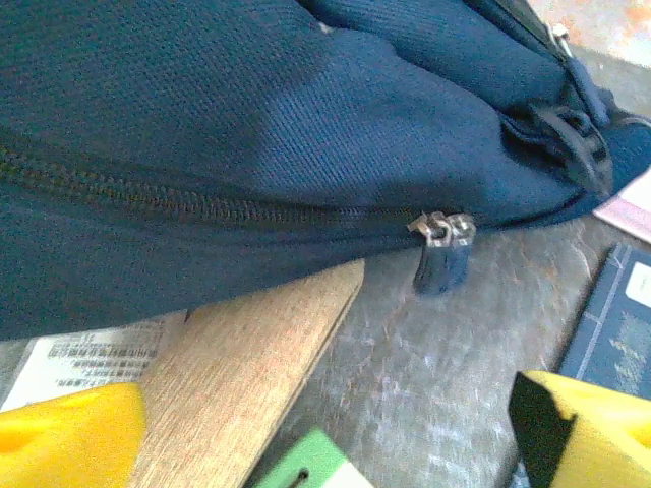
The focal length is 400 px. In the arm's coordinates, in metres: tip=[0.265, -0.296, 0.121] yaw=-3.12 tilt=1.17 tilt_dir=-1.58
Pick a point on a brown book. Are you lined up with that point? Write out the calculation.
Brown book: pixel (255, 351)
Going straight down, the gripper lands at: (317, 477)
Error right in the picture ≈ -0.028 m
Error up in the picture ≈ 0.046 m
Picture right, in the arm's axes = (cos(yaw), sin(yaw)) = (cos(-3.12), sin(-3.12)) = (-1.000, -0.022)
Picture up, in the arm's axes = (-sin(yaw), cos(yaw)) = (0.022, -1.000)
Move = error right × picture right + error up × picture up = -0.028 × (-1.000, -0.022) + 0.046 × (0.022, -1.000) = (0.029, -0.045) m
New position = tip + move = (0.265, -0.296) + (0.029, -0.045) = (0.294, -0.341) m
Distance to move = √(0.029² + (-0.045)²) = 0.054 m
Lined up (within 0.02 m)? 0.054 ≥ 0.02, so no
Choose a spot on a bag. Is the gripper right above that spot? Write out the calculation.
Bag: pixel (255, 122)
Going straight down, the gripper lands at: (317, 477)
Error right in the picture ≈ -0.017 m
Error up in the picture ≈ 0.040 m
Picture right, in the arm's axes = (cos(yaw), sin(yaw)) = (cos(-3.12), sin(-3.12)) = (-1.000, -0.022)
Picture up, in the arm's axes = (-sin(yaw), cos(yaw)) = (0.022, -1.000)
Move = error right × picture right + error up × picture up = -0.017 × (-1.000, -0.022) + 0.040 × (0.022, -1.000) = (0.018, -0.040) m
New position = tip + move = (0.265, -0.296) + (0.018, -0.040) = (0.283, -0.336) m
Distance to move = √(0.018² + (-0.040)²) = 0.044 m
Lined up (within 0.02 m)? 0.044 ≥ 0.02, so no
